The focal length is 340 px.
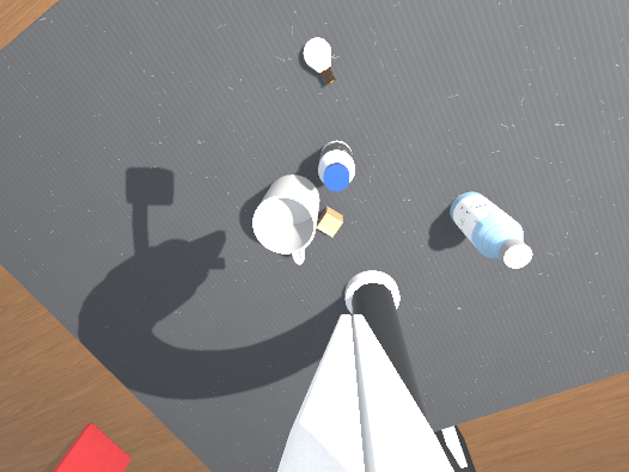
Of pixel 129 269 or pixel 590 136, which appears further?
pixel 129 269

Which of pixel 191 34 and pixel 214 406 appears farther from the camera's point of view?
pixel 214 406

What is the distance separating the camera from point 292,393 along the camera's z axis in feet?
2.258

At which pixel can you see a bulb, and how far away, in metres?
(319,57), 0.402 metres

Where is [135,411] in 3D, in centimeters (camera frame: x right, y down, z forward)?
(-107.9, 105.5, 209.5)

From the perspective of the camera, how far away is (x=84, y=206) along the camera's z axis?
1.776ft

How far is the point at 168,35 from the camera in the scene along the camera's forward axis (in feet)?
1.413

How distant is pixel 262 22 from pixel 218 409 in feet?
2.334

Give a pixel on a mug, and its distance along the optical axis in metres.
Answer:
(287, 216), 0.524 metres

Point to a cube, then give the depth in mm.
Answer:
[329,221], 496 mm

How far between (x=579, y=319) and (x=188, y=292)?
673 mm

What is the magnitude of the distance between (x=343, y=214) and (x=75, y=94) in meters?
0.417

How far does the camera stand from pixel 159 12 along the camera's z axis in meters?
0.420

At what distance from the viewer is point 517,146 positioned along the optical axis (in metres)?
0.463

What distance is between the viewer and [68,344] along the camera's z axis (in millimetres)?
1898

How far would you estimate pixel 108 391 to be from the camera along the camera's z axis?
2.035 meters

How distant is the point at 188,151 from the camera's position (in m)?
0.494

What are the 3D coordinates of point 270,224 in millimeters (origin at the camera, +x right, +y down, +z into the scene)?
(-63, -18, 490)

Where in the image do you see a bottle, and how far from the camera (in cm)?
(336,165), 36.8 cm

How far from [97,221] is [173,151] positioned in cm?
18.6
